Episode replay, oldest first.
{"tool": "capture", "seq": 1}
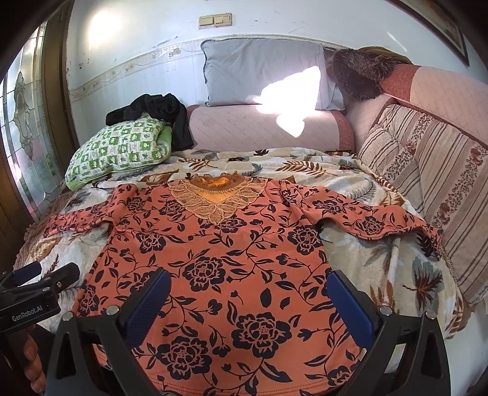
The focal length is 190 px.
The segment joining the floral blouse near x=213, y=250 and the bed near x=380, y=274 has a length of 33 centimetres.
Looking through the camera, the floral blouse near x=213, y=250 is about 34 centimetres away.
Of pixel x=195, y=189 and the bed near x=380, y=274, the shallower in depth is the bed near x=380, y=274.
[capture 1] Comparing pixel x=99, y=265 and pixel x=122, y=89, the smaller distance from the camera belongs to pixel x=99, y=265.
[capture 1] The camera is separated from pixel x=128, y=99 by 79 centimetres.
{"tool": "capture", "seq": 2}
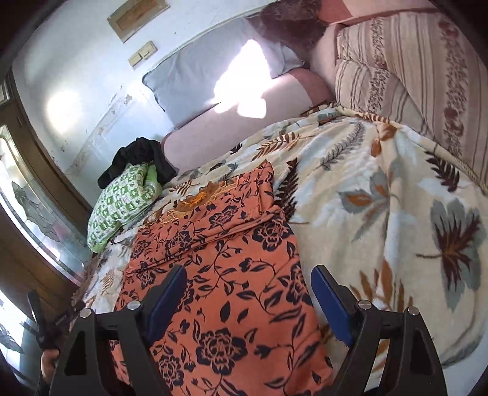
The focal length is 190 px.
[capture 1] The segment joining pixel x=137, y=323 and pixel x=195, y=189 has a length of 48 centimetres.
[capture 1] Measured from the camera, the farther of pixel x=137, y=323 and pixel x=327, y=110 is pixel x=327, y=110.
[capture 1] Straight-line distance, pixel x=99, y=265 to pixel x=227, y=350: 31 centimetres.
